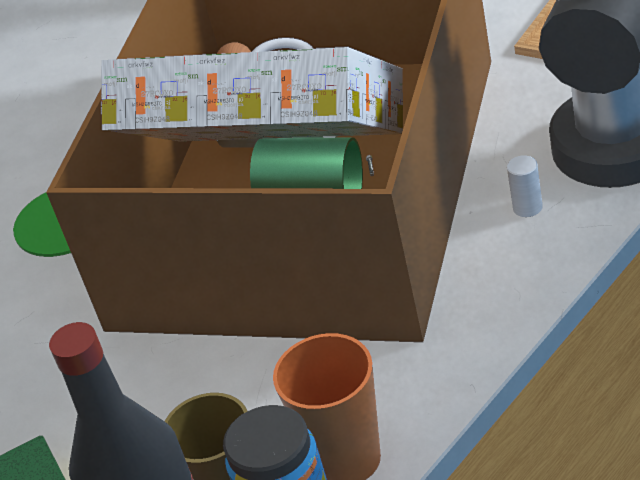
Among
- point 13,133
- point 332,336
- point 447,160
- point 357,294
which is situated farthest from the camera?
point 13,133

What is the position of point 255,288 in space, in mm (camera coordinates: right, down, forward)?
(-55, 42, 1311)

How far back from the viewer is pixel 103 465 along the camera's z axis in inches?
39.02

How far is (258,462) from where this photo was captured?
3.466ft

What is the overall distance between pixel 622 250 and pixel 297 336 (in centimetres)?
29.7

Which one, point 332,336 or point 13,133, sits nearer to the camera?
point 332,336

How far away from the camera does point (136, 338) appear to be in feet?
4.540

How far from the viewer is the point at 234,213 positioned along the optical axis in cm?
125.4

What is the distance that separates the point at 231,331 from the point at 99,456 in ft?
1.242

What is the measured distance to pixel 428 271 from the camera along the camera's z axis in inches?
52.18

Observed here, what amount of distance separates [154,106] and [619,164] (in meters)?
0.425

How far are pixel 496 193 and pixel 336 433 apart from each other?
369 mm

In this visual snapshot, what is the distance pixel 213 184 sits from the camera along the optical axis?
59.94 inches

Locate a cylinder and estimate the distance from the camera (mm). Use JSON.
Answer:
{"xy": [524, 186], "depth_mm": 1376}

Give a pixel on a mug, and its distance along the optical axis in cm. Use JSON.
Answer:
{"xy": [307, 163], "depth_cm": 138.6}

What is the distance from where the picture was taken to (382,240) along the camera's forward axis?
1237mm

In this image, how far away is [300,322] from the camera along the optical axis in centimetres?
132.9

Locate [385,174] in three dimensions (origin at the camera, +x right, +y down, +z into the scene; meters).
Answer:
(0.063, -0.063, 1.482)

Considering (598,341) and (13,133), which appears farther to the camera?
(598,341)
